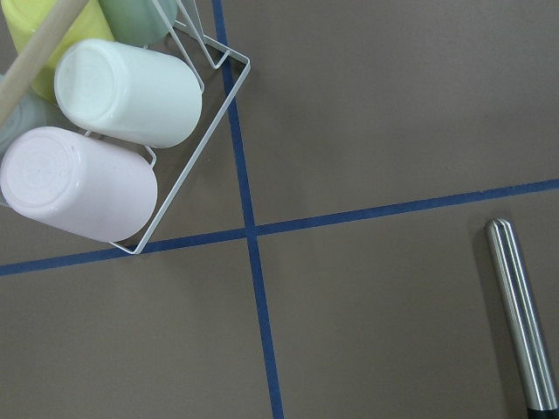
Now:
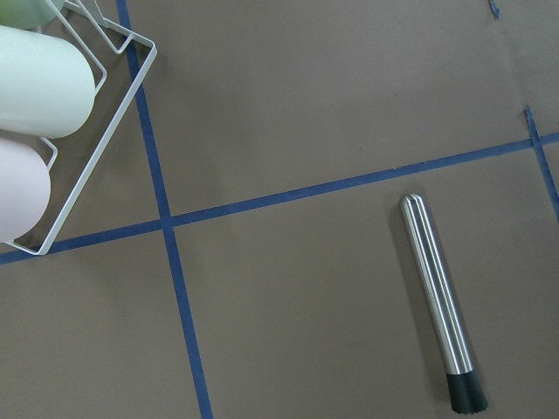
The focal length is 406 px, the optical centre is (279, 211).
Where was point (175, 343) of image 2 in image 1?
[252, 349]
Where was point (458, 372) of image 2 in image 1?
[542, 408]
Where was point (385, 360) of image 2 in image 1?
[462, 387]
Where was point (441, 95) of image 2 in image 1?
[534, 118]
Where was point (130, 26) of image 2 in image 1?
[227, 43]
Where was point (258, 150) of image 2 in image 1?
[342, 166]
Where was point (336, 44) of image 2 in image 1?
[426, 63]
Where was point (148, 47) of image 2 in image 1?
[242, 63]
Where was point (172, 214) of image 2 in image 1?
[256, 223]
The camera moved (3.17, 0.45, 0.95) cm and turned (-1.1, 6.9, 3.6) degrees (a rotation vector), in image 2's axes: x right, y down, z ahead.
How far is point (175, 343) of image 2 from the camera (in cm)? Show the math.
In image 1: (252, 349)
Lens distortion: small
Corrected for the turn = (252, 349) rotated by (1.1, -6.9, -3.6) degrees = (211, 345)
Parallax in x = 211 − 175 = 36 px
Pixels from centre = 211 − 279 = -68 px
Depth = (focal length × move right − pixels from centre × move ahead) ÷ parallax = (406 × 3.17 − (-68) × 0.95) ÷ 36 = (1287.02 − (-64.6)) ÷ 36 = 1351.62 ÷ 36 = 37.5 cm
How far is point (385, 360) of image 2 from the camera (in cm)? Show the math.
In image 1: (462, 387)
Lens distortion: small
Corrected for the turn = (462, 387) rotated by (1.1, -6.9, -3.6) degrees = (415, 360)
Parallax in x = 415 − 385 = 30 px
Pixels from centre = 415 − 279 = 136 px
Depth = (focal length × move right − pixels from centre × move ahead) ÷ parallax = (406 × 3.17 − 136 × 0.95) ÷ 30 = (1287.02 − 129.2) ÷ 30 = 1157.82 ÷ 30 = 38.6 cm
